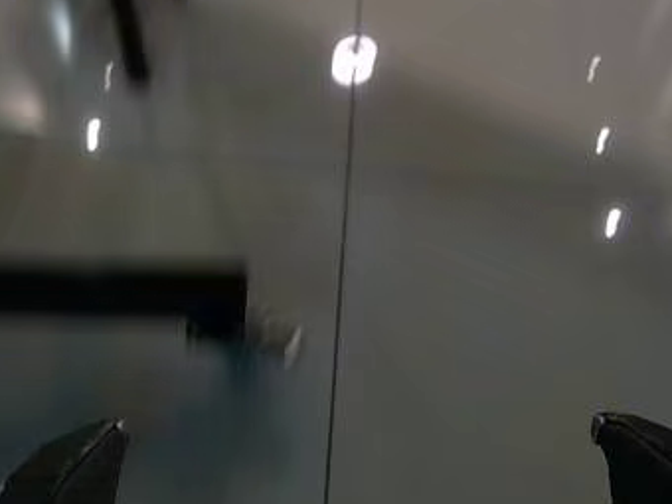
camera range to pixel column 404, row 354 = 89.6 cm
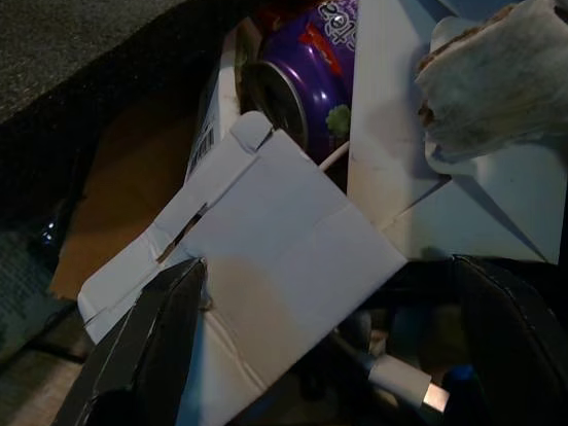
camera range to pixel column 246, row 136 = 11.8 cm
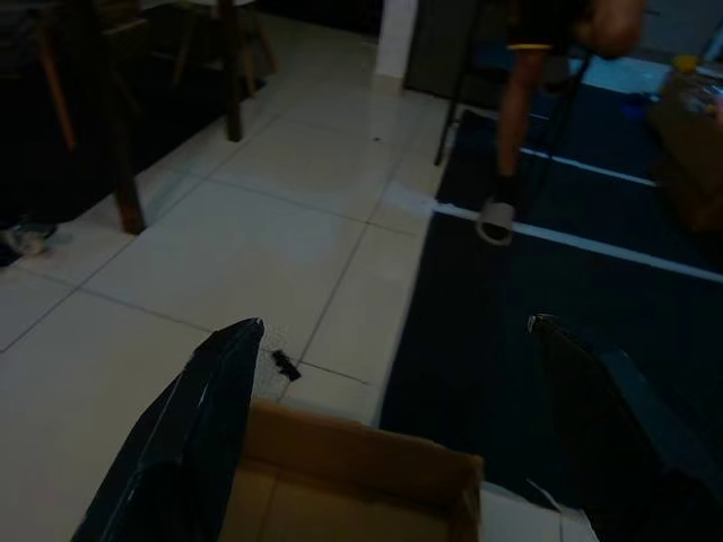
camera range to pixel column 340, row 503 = 74.0 cm
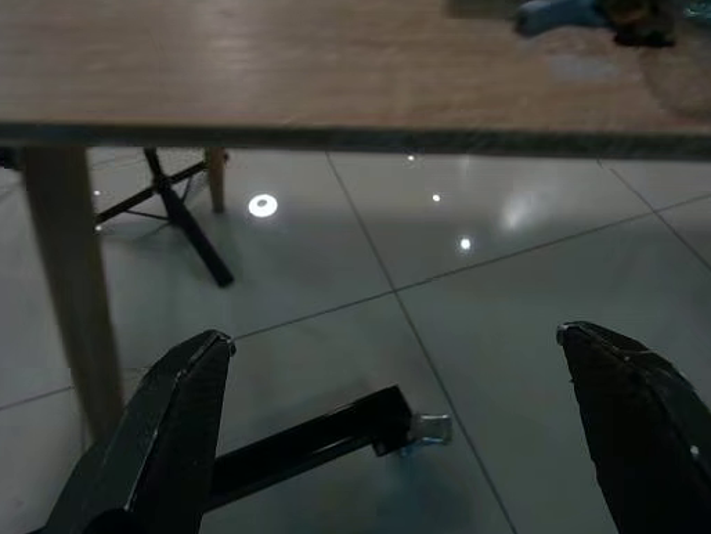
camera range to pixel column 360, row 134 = 18.8 cm
